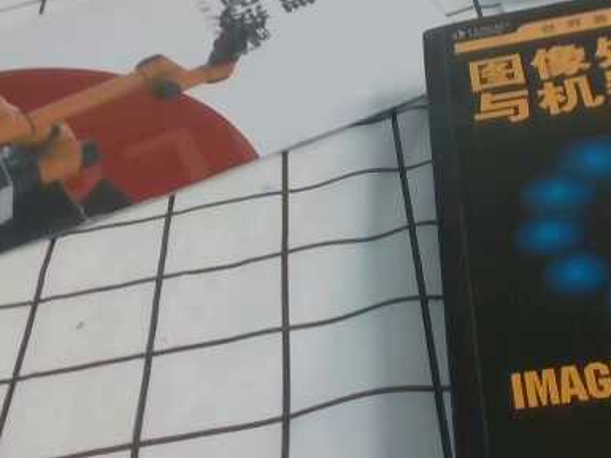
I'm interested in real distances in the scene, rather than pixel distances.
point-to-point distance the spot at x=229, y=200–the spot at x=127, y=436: 4.7 inches
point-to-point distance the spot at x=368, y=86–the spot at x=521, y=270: 7.2 inches
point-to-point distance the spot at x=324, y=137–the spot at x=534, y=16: 3.9 inches
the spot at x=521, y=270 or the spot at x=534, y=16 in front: the spot at x=521, y=270
